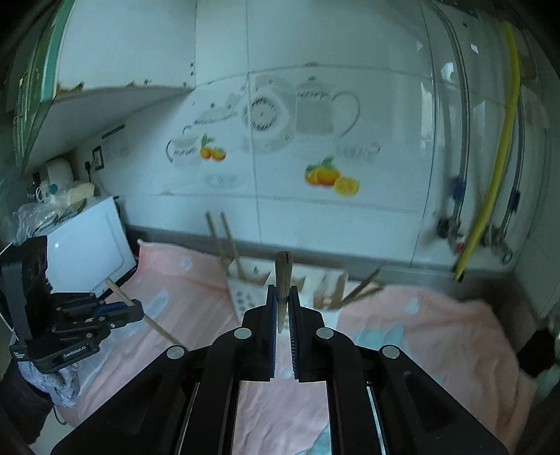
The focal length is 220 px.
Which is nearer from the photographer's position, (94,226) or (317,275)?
(317,275)

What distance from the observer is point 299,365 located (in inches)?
2.65

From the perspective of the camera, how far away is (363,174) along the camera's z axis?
342 mm

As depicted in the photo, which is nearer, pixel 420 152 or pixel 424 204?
pixel 420 152

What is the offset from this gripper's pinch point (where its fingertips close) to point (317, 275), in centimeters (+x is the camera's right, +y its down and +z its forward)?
(6.3, 2.6, 22.6)

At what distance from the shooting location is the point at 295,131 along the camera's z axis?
1.126 ft

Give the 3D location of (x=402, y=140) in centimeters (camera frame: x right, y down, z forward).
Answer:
(20.5, -16.2, 29.1)

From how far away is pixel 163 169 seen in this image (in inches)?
18.51

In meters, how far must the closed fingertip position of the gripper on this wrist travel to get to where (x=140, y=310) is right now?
0.162

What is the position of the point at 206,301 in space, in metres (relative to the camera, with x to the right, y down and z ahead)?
(-0.173, 0.151, 0.479)

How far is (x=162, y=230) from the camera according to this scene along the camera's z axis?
1.884ft

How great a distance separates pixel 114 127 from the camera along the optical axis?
45.4 cm

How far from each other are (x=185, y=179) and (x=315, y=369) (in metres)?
0.500

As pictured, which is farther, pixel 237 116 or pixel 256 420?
pixel 237 116

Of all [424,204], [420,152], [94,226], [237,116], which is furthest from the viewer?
[94,226]

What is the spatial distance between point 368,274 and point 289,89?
38.0 cm

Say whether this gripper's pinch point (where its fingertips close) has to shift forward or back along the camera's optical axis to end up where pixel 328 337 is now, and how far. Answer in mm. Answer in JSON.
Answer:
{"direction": "back", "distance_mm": 56}

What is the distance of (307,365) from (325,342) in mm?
11

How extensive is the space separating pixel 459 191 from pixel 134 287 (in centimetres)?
79.7

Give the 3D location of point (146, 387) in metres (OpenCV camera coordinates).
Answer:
(-0.042, 0.048, 0.046)

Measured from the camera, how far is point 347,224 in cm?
39.7

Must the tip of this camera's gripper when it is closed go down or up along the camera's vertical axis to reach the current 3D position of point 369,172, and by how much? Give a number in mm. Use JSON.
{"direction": "up", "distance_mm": 149}

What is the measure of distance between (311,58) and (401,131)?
7.69 inches

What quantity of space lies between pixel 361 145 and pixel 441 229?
0.221m

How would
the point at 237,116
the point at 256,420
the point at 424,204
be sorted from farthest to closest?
1. the point at 237,116
2. the point at 424,204
3. the point at 256,420

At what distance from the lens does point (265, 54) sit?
0.282 m

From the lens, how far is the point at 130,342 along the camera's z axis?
35.2cm
